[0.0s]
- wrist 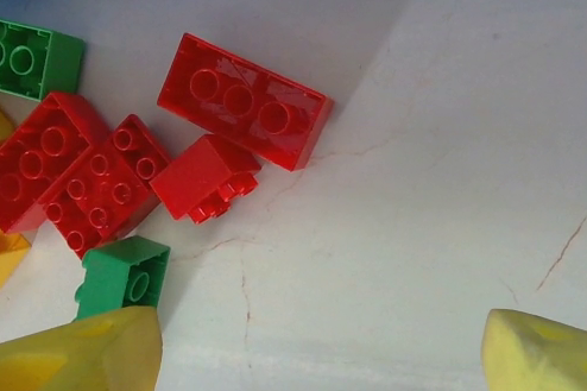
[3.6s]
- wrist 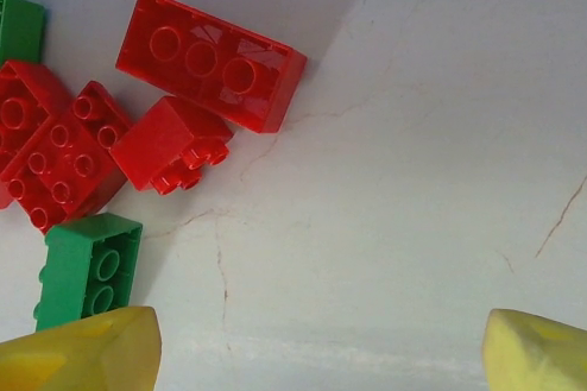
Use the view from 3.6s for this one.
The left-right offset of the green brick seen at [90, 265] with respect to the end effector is 9 cm left.
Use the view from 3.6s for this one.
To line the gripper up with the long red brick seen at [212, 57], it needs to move 4 cm left.
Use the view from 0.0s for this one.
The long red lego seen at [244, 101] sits 11 cm from the gripper's fingertips.
